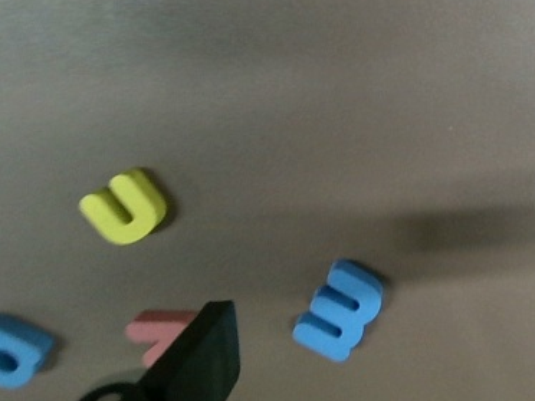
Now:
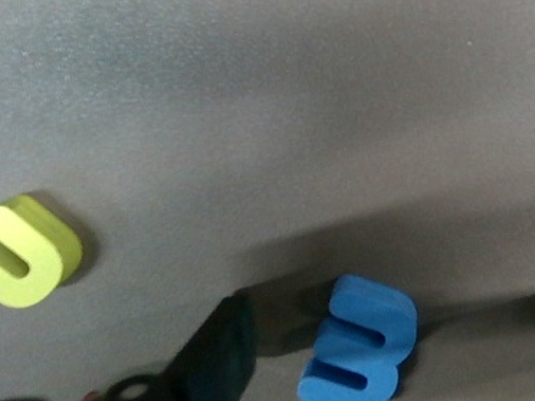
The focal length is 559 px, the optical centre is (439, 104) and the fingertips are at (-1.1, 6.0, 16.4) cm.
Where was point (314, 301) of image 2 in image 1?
[316, 272]
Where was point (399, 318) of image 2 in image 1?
[371, 293]
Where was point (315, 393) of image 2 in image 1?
[305, 335]
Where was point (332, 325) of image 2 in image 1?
[326, 291]
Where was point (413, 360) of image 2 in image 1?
[375, 322]
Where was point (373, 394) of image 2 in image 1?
[344, 342]
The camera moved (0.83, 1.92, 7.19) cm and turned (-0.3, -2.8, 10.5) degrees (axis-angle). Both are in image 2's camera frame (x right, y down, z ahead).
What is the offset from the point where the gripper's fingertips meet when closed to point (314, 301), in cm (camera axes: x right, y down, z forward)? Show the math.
Same point in image 1: (316, 272)
Lens distortion: small
Without the rotation = (316, 272) rotated by (0.3, 2.8, -10.5) degrees = (376, 284)
Disparity in x = 376 − 314 = 62 px
Pixels from centre = 376 − 439 = -63 px
Depth = (focal length × move right − pixels from centre × move ahead) ÷ disparity = (559 × 0.83 − (-63) × 7.19) ÷ 62 = (463.97 − (-452.97)) ÷ 62 = 916.94 ÷ 62 = 14.8 cm
Right of the camera = (x − centre x) × depth ÷ focal length = (314 − 439) × 14.8 ÷ 559 = -3.3 cm
Down from the camera = (y − centre y) × depth ÷ focal length = (301 − 104) × 14.8 ÷ 559 = 5.2 cm
Offset = (right, down, depth) − fingertips = (-3.3, 5.2, 14.8) − (-1.1, 6.0, 16.4) = (-2.2, -0.8, -1.6) cm
Between the fingers? maybe
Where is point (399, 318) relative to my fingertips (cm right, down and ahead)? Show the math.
Same point in image 1: (371, 293)
Lens distortion: small
Without the rotation = (371, 293) rotated by (0.3, 2.8, -10.5) degrees = (434, 296)
Disparity in x = 434 − 399 = 35 px
Pixels from centre = 434 − 439 = -5 px
Depth = (focal length × move right − pixels from centre × move ahead) ÷ disparity = (559 × 0.83 − (-5) × 7.19) ÷ 35 = (463.97 − (-35.95)) ÷ 35 = 499.92 ÷ 35 = 14.3 cm
Right of the camera = (x − centre x) × depth ÷ focal length = (399 − 439) × 14.3 ÷ 559 = -1.0 cm
Down from the camera = (y − centre y) × depth ÷ focal length = (318 − 104) × 14.3 ÷ 559 = 5.5 cm
Offset = (right, down, depth) − fingertips = (-1.0, 5.5, 14.3) − (-1.1, 6.0, 16.4) = (0.1, -0.5, -2.1) cm
Between the fingers? yes
